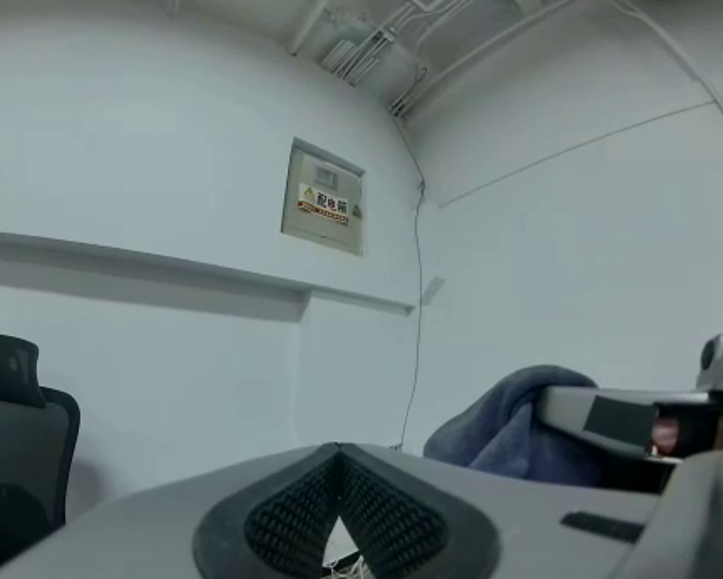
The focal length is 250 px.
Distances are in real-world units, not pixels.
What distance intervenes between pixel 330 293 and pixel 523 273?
0.936 meters

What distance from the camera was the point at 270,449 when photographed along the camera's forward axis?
94.2 cm

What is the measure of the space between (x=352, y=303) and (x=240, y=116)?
41.46 inches

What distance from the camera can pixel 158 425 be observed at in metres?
0.691

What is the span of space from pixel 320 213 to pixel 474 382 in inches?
45.19

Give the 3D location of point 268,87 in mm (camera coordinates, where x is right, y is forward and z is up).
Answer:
(-465, 1123, 1094)

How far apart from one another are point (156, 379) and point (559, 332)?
5.456 ft

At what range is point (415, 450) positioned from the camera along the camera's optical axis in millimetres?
1281

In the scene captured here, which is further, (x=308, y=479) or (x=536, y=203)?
(x=536, y=203)

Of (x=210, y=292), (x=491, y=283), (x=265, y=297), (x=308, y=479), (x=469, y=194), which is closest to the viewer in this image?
(x=308, y=479)

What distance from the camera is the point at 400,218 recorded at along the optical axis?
1.550 metres

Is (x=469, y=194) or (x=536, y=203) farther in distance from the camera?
(x=469, y=194)

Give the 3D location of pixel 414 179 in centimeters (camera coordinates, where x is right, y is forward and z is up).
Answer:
(37.9, 174.8, 78.4)

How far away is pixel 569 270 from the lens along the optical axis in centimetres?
98.0

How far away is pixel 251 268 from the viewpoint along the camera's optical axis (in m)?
0.912

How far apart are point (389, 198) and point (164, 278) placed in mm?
1267

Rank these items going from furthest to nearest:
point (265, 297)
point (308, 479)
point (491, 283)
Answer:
1. point (491, 283)
2. point (265, 297)
3. point (308, 479)

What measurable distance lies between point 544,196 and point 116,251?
71.83 inches

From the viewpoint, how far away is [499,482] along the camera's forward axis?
2.45 inches

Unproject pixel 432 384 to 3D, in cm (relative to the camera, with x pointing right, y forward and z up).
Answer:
(40.9, 134.4, -52.7)

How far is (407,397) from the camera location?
1.388m

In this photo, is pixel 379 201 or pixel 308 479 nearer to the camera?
pixel 308 479

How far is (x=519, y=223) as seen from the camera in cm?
118.8
